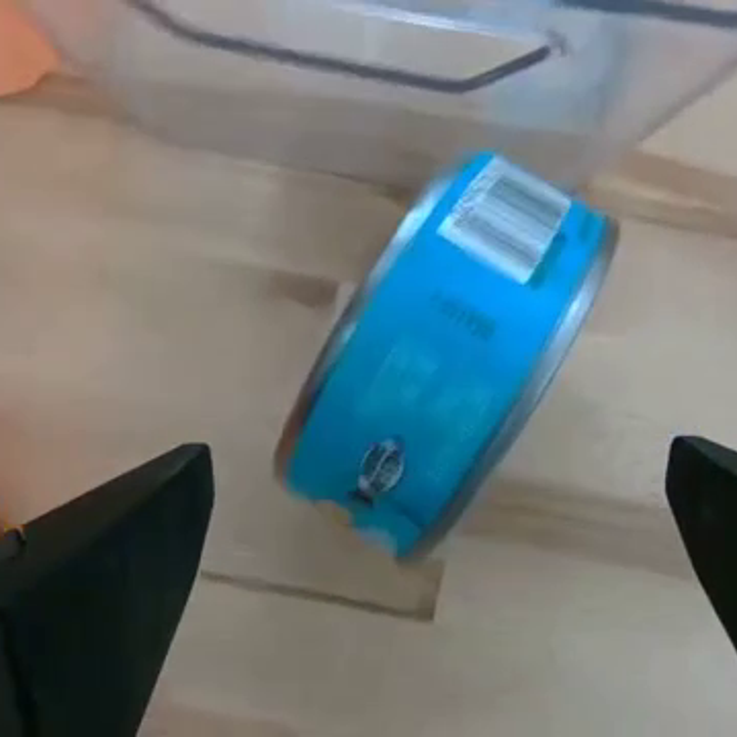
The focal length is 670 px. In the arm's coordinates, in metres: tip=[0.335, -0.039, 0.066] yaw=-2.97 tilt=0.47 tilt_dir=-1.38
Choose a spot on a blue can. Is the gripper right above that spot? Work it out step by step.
Blue can: pixel (439, 349)
Going straight down, the gripper lands at: (456, 476)
Offset right in the image ≈ -0.003 m
Offset up in the image ≈ 0.020 m
Image right, in the arm's axes = (cos(yaw), sin(yaw)) = (cos(-2.97), sin(-2.97)) = (-0.985, -0.171)
Image up, in the arm's axes = (-sin(yaw), cos(yaw)) = (0.171, -0.985)
Move = offset right · image right + offset up · image up = -0.003 · (-0.985, -0.171) + 0.020 · (0.171, -0.985) = (0.006, -0.019) m
Goal = tip + move = (0.335, -0.039) + (0.006, -0.019) = (0.341, -0.058) m
Distance to move = √(0.006² + (-0.019)²) = 0.01992 m
Lined up (within 0.02 m)? 0.01992 < 0.02, so yes
